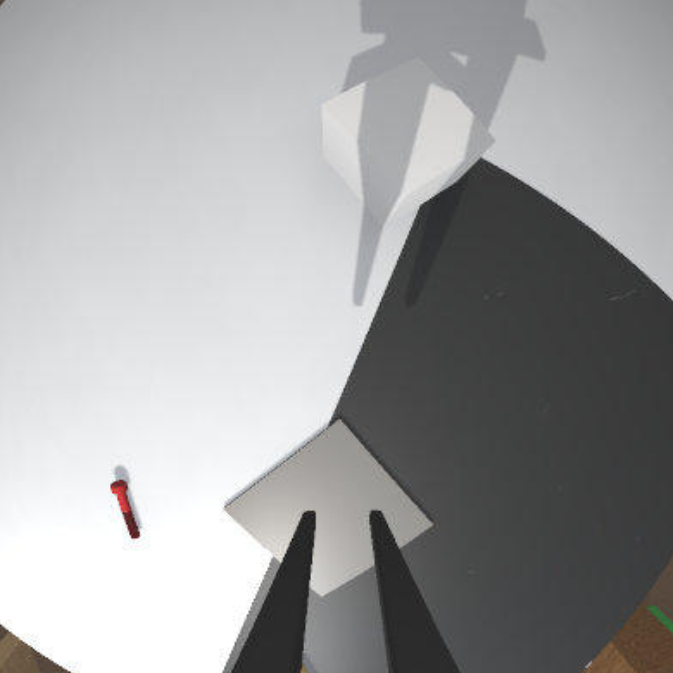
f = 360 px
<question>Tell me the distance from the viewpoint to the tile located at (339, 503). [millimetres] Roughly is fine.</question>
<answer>200 mm.</answer>
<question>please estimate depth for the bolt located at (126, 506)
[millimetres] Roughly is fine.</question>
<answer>193 mm.</answer>
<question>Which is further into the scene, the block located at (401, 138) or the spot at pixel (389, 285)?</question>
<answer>The spot at pixel (389, 285).</answer>
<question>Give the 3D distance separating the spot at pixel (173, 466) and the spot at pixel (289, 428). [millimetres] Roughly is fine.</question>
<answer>82 mm.</answer>
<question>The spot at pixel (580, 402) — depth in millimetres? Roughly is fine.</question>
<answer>204 mm.</answer>
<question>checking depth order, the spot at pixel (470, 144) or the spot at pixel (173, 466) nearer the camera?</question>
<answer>The spot at pixel (470, 144).</answer>
